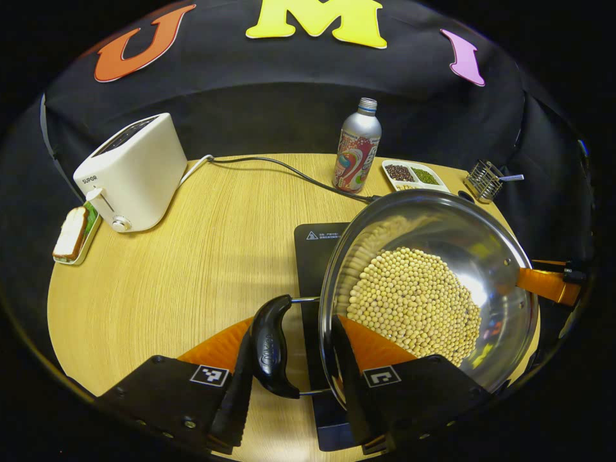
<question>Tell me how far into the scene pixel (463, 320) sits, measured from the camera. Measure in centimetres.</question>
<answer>15 centimetres.</answer>
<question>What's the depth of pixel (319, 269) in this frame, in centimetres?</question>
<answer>Estimated at 23 centimetres.</answer>
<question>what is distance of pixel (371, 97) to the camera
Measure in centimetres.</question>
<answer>Approximately 41 centimetres.</answer>
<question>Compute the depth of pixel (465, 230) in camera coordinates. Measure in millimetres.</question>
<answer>About 185 millimetres from the camera.</answer>
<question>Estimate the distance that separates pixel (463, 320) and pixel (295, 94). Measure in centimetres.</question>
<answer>Roughly 56 centimetres.</answer>
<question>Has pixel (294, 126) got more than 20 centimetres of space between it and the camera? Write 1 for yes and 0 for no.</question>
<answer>1</answer>
